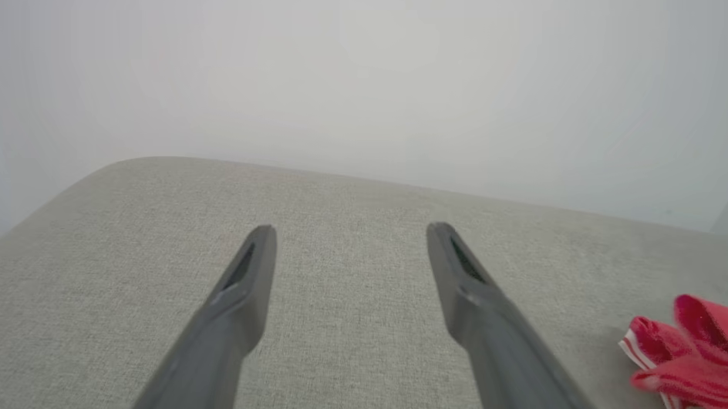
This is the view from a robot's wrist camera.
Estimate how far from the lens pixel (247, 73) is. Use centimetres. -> Depth: 58.2 centimetres.
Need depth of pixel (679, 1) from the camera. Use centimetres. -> 52.8 centimetres, roughly.
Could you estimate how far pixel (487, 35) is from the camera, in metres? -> Approximately 0.555 metres.
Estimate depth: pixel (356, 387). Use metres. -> Close to 0.226 metres.
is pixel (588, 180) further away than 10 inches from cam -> yes
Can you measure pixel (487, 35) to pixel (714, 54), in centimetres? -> They're about 35.9 centimetres apart.
